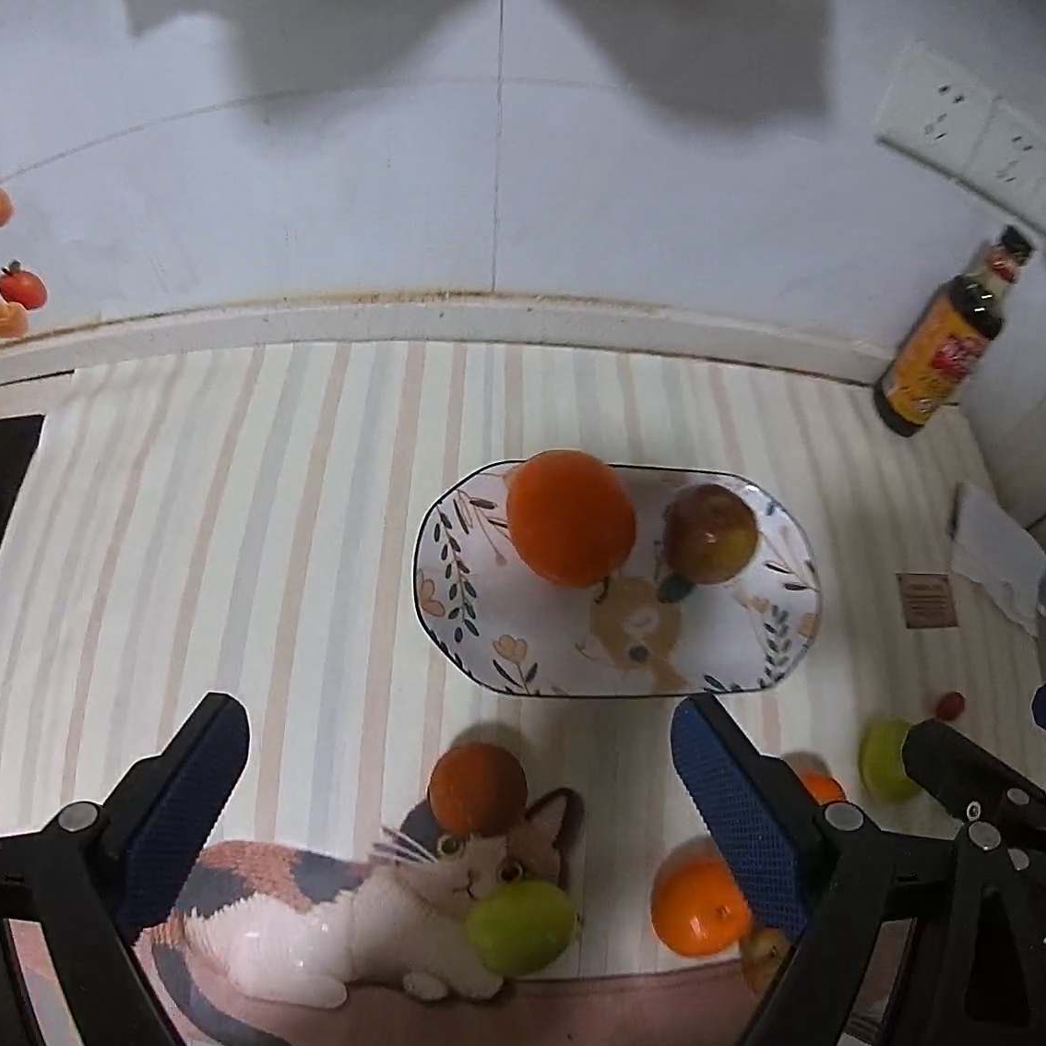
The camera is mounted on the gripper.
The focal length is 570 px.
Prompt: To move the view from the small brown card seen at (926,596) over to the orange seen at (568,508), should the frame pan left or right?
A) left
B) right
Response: A) left

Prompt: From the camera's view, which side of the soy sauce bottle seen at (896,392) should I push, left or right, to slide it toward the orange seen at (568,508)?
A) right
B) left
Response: A) right

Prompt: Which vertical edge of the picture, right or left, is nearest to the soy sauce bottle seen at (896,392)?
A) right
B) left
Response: A) right

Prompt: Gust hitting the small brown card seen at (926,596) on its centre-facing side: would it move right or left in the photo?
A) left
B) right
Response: B) right

